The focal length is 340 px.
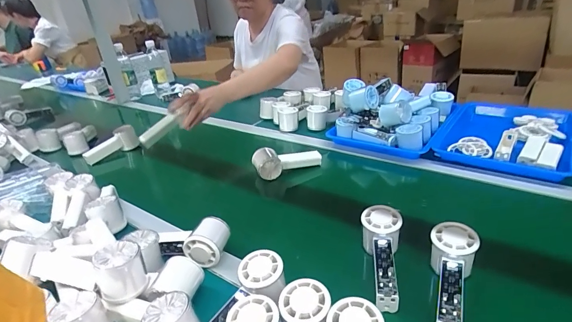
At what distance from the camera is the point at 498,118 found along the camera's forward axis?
36.85 inches

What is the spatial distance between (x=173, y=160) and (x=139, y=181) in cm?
13.2

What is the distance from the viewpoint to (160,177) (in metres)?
1.03

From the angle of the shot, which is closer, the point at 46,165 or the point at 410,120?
the point at 410,120

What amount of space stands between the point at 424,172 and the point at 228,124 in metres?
0.63

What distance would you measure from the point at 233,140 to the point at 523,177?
0.76m

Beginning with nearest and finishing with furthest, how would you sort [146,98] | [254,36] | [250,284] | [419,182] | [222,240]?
[250,284] → [222,240] → [419,182] → [254,36] → [146,98]

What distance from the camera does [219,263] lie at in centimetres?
52.8

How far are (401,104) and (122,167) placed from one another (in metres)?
0.80

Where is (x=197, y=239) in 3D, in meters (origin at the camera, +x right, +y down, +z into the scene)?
(-0.131, 0.116, 0.505)

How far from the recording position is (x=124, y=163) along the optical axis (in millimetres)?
1010

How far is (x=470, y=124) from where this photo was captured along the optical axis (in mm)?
935

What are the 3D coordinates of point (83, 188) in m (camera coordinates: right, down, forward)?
(-0.413, 0.057, 0.699)

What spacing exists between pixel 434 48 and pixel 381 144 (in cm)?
215.6

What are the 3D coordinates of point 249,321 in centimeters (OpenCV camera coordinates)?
(-3.9, 17.1, 36.5)

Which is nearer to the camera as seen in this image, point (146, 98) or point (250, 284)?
point (250, 284)

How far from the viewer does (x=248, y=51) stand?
1490 mm

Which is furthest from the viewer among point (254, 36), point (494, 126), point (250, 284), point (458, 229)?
point (254, 36)

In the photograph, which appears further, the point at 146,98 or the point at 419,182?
the point at 146,98

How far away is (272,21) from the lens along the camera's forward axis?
48.42 inches

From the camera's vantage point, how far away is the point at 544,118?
856 mm

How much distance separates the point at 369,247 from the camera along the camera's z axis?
19.89 inches

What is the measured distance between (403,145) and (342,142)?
149mm
